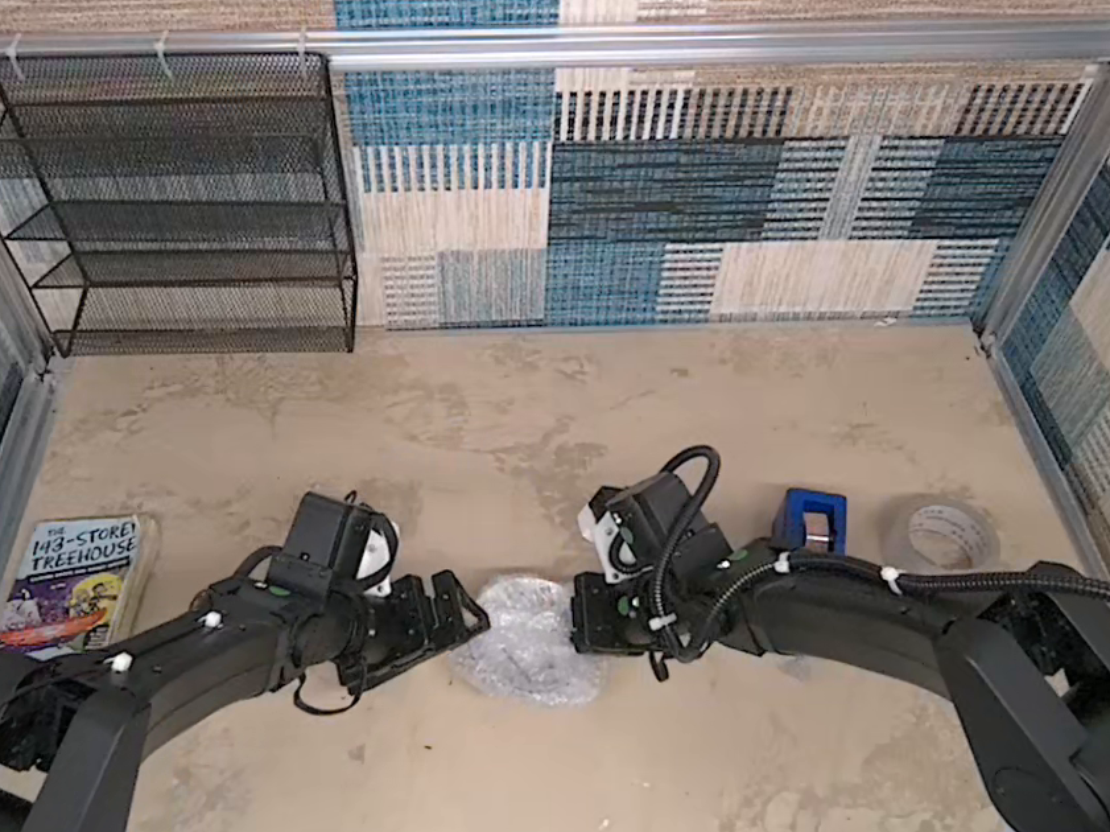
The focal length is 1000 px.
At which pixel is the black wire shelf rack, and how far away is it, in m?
(140, 202), 1.121 m
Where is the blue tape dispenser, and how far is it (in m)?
(793, 506), 0.999 m
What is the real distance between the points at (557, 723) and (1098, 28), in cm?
83.5
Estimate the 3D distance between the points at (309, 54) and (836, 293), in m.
0.705
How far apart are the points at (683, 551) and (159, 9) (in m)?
0.688
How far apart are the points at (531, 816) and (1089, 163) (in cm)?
88.5
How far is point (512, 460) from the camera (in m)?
1.114
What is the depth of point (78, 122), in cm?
104.0
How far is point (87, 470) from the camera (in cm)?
112.8
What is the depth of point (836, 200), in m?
1.140
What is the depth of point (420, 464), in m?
1.128
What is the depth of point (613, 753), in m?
0.916
